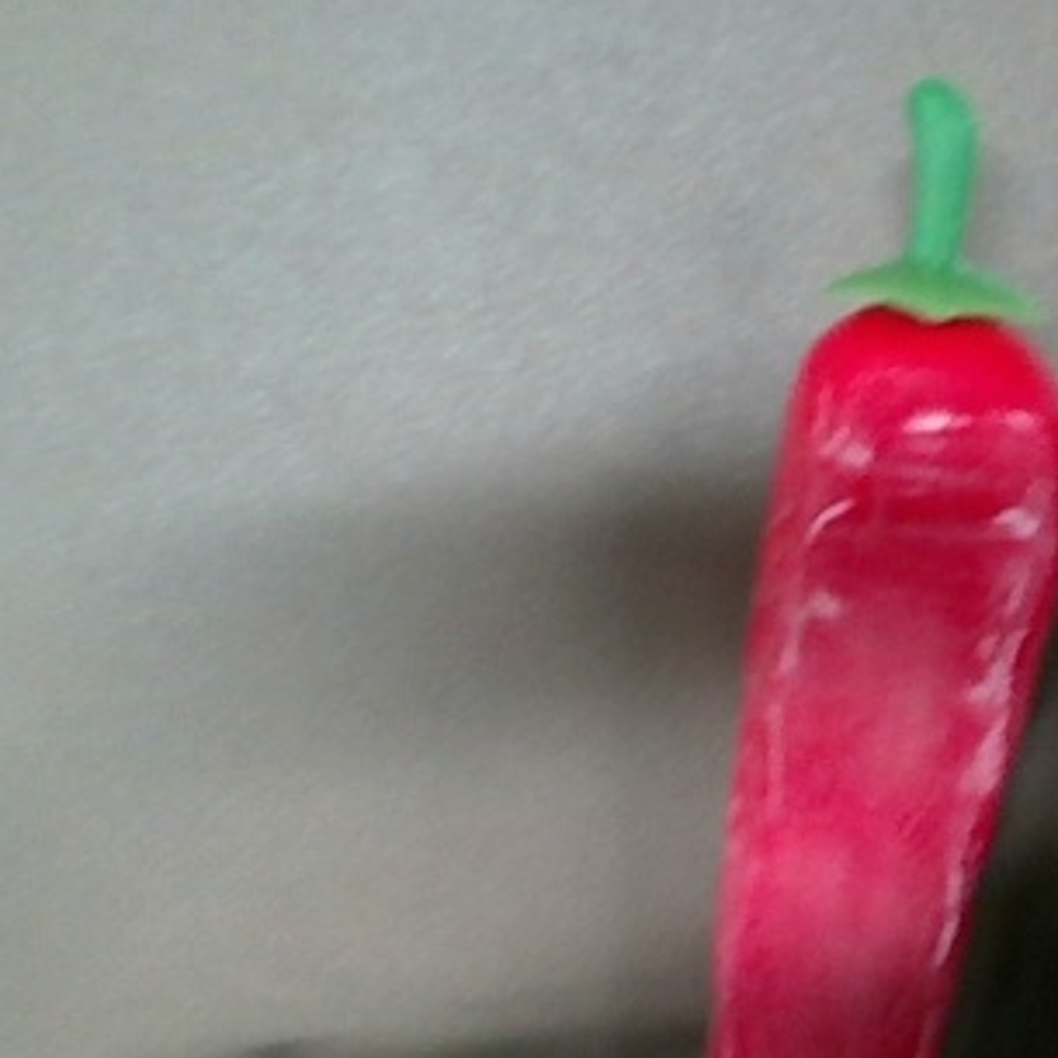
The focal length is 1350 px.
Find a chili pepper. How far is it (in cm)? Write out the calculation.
Pixel: (920, 497)
Opposite edges: (741, 753), (1000, 801)
Size in the image = √((1000 - 741)² + (801 - 753)²) = 263 px
Actual size ≈ 2.7 cm
Depth = focal length · actual size / size in the image = 1350 · 2.7 / 263 = 13.9 cm
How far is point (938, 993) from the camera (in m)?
0.142
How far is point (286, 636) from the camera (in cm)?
15.4
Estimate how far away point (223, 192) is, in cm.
14.6
